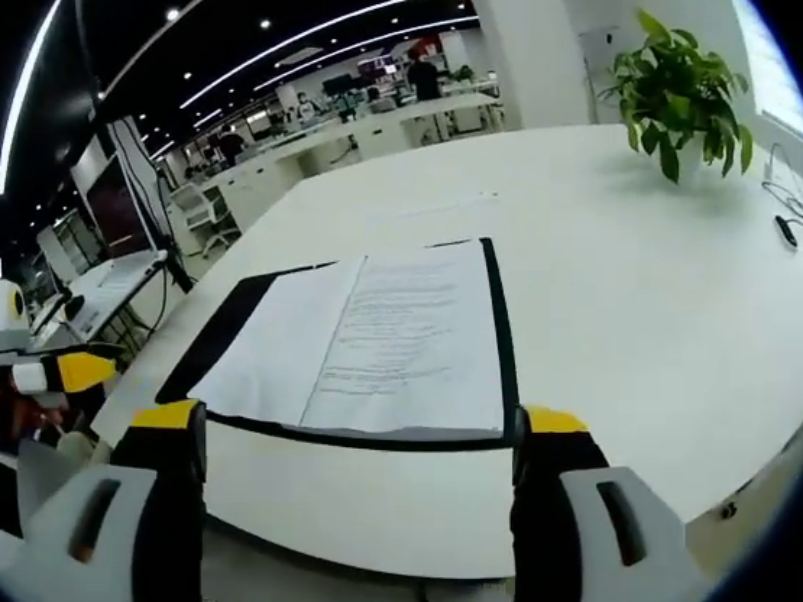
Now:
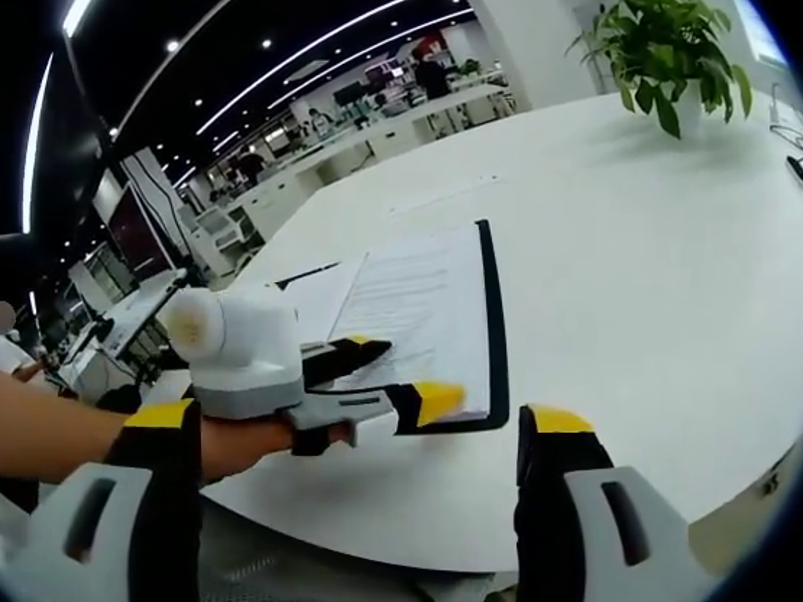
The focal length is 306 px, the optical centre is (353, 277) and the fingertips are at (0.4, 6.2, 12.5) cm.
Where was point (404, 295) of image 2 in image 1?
[410, 308]
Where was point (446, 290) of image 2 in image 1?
[453, 306]
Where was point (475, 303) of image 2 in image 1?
[484, 323]
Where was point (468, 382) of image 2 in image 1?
[481, 402]
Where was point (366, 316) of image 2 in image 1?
[371, 325]
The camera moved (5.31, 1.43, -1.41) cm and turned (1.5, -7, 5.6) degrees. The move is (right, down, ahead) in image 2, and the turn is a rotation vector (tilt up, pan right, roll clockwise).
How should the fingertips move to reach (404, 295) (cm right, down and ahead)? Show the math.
Match in image 1: (410, 308)
Lens distortion: small
Without the rotation = (410, 308) rotated by (-1.5, 7, -5.6) degrees = (453, 309)
Parallax in x = 453 - 404 = 49 px
Pixels from centre = 453 - 353 = 100 px
Depth = (focal length * move right - pixels from centre * move ahead) / parallax = (306 * 5.31 - 100 * (-1.41)) / 49 = (1624.86 - (-141)) / 49 = 1765.86 / 49 = 36.0 cm
Right of the camera = (x - centre x) * depth / focal length = (404 - 353) * 36.0 / 306 = 6.0 cm
Down from the camera = (y - centre y) * depth / focal length = (295 - 277) * 36.0 / 306 = 2.1 cm
Offset = (right, down, depth) - fingertips = (6.0, 2.1, 36.0) - (0.4, 6.2, 12.5) = (5.6, -4.1, 23.5) cm
Would the fingertips close on that exact spot? no
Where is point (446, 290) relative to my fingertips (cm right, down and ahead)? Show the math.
Match in image 1: (453, 306)
Lens distortion: small
Without the rotation = (453, 306) rotated by (-1.5, 7, -5.6) degrees = (500, 303)
Parallax in x = 500 - 446 = 54 px
Pixels from centre = 500 - 353 = 147 px
Depth = (focal length * move right - pixels from centre * move ahead) / parallax = (306 * 5.31 - 147 * (-1.41)) / 54 = (1624.86 - (-207.27)) / 54 = 1832.13 / 54 = 33.9 cm
Right of the camera ≈ 10.6 cm
Down from the camera ≈ 1.4 cm
Offset = (right, down, depth) - fingertips = (10.6, 1.4, 33.9) - (0.4, 6.2, 12.5) = (10.2, -4.8, 21.4) cm
Would the fingertips close on that exact spot? no
